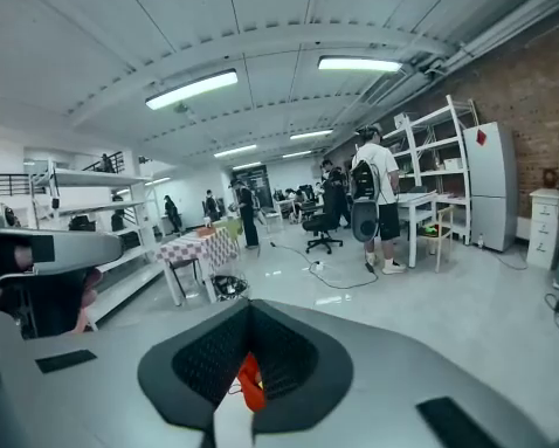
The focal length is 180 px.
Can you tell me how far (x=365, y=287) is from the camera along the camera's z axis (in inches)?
67.94

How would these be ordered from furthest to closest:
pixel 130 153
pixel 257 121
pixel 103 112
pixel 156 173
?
pixel 156 173, pixel 257 121, pixel 130 153, pixel 103 112

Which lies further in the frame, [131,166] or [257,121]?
[257,121]

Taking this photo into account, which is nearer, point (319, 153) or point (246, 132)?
point (246, 132)

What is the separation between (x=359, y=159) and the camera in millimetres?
1764

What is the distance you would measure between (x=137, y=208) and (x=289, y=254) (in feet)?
9.66

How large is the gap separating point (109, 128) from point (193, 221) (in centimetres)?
350.3

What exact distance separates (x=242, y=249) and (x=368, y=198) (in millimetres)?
2666

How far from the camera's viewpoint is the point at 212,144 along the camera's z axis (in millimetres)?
4450

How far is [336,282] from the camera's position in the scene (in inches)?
75.70

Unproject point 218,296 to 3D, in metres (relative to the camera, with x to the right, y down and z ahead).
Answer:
(-0.667, 0.823, 1.826)

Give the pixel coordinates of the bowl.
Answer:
[250,380]

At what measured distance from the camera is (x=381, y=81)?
234.1 cm

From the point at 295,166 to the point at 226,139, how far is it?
7.186ft

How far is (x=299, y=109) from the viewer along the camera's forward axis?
3.35 m

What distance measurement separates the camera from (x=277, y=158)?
202.41 inches

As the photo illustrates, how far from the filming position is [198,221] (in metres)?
5.05

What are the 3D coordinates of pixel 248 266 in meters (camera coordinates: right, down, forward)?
(-0.487, 0.680, 2.760)
